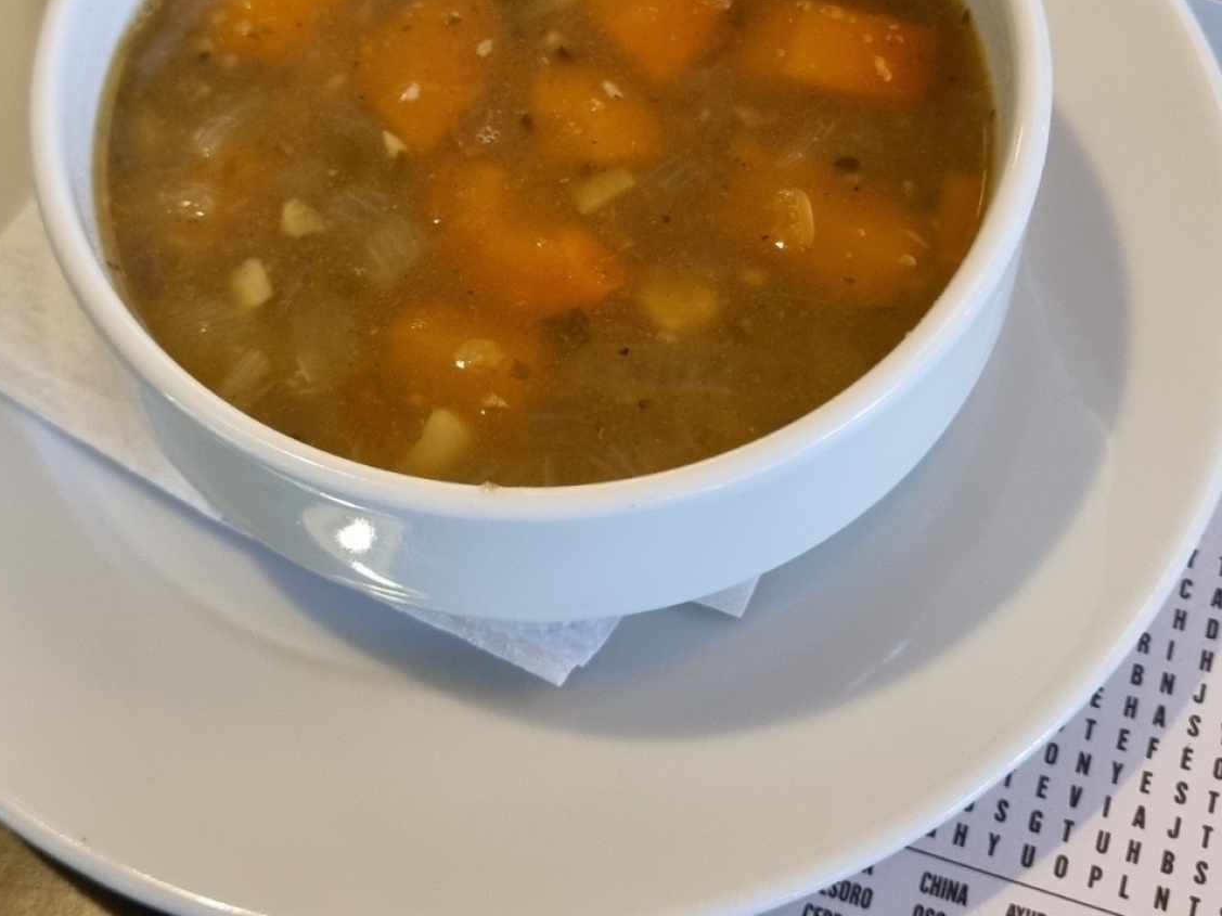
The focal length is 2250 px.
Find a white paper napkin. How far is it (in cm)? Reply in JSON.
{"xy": [107, 418], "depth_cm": 32.7}
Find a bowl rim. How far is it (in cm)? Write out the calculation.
Location: (620, 490)
Endpoints: (43, 213), (1050, 94)
Apparent size = √((1050 - 43)² + (213 - 94)²) = 1014 px
True size ≈ 13.1 cm
Depth = focal length · true size / apparent size = 2250 · 13.1 / 1014 = 29.1 cm
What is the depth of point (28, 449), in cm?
32.7
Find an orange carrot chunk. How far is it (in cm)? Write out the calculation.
Location: (839, 50)
Endpoints: (742, 35), (933, 64)
Apparent size = √((933 - 742)² + (64 - 35)²) = 193 px
True size ≈ 2.9 cm
Depth = focal length · true size / apparent size = 2250 · 2.9 / 193 = 33.8 cm
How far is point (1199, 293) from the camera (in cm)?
31.6
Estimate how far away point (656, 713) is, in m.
0.30
